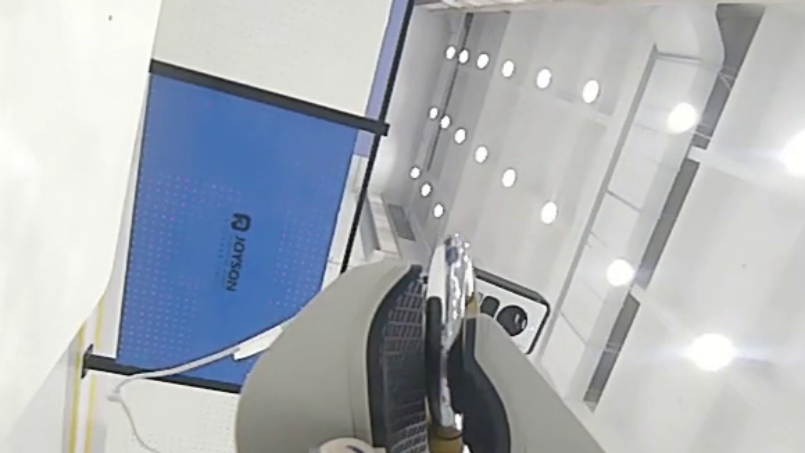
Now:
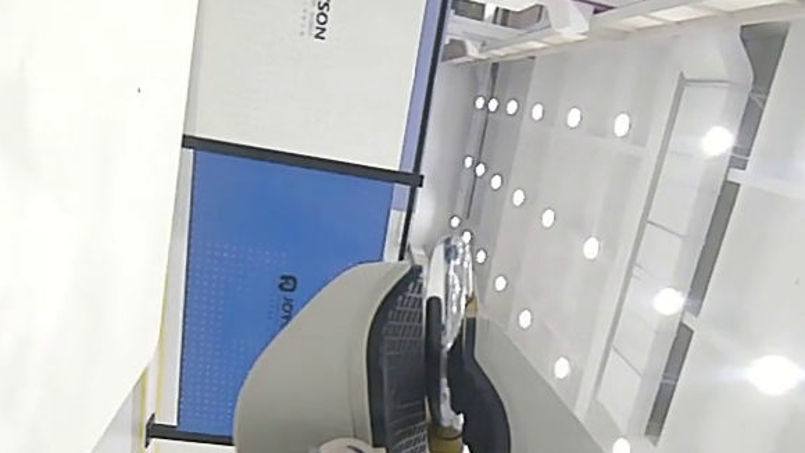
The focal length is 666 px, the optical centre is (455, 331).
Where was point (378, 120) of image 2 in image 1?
[347, 61]
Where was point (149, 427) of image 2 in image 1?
[86, 357]
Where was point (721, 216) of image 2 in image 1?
[677, 193]
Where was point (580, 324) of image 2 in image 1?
[532, 287]
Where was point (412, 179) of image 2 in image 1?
[378, 127]
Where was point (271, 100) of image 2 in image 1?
[236, 29]
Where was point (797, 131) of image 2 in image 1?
[760, 116]
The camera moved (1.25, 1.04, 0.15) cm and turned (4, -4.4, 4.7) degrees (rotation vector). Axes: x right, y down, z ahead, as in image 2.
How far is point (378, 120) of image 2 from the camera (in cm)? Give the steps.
In image 1: (347, 61)
Lens distortion: small
Without the rotation = (347, 61) rotated by (-4, 4.4, -4.7) degrees = (382, 123)
Disparity in x = 382 - 378 = 4 px, too small to triangulate
Estimated depth ≈ 287.6 cm
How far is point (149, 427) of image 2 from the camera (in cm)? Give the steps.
In image 1: (86, 357)
Lens distortion: small
Without the rotation = (86, 357) rotated by (-4, 4.4, -4.7) degrees = (153, 429)
Disparity in x = 153 - 149 = 4 px, too small to triangulate
Estimated depth ≈ 337.8 cm
